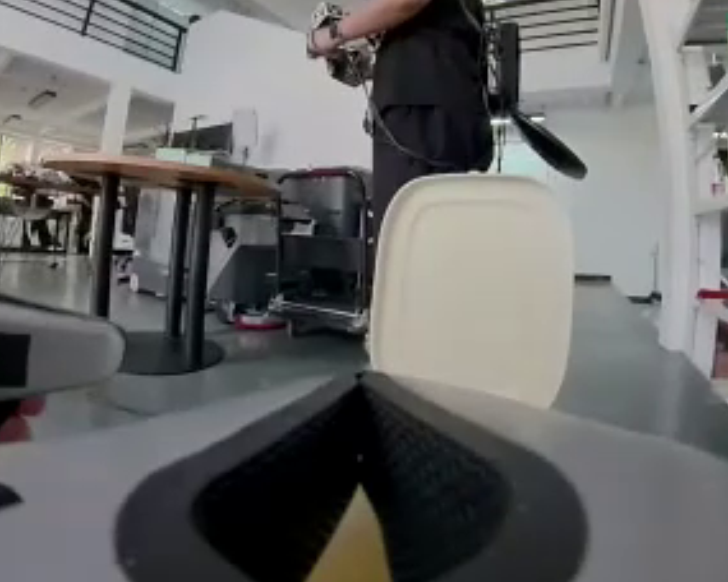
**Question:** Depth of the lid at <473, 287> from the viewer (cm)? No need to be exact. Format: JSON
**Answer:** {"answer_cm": 36}

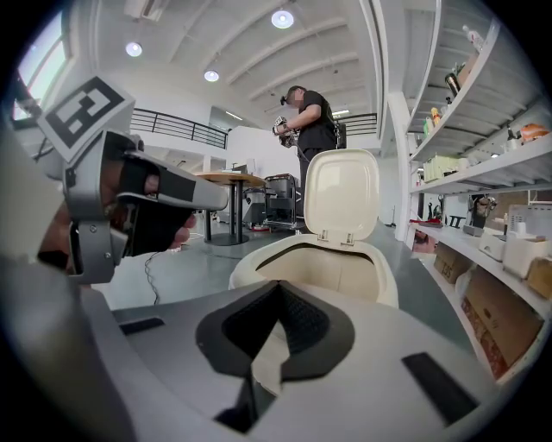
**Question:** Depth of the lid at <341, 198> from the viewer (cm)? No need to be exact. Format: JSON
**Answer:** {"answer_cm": 31}

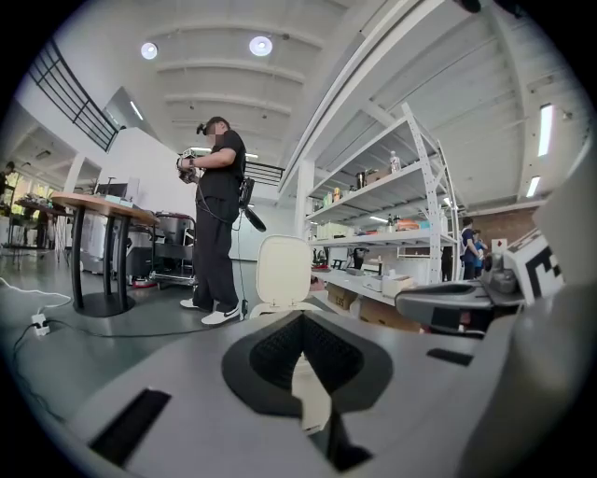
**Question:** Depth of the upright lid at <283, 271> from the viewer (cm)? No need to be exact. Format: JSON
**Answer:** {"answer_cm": 46}

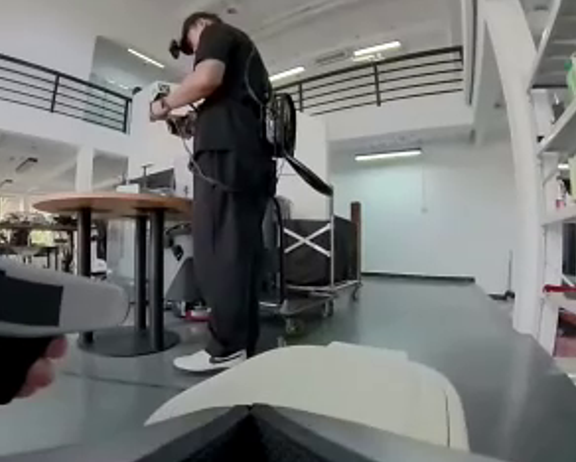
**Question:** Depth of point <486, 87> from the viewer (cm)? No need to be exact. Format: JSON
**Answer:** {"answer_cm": 266}

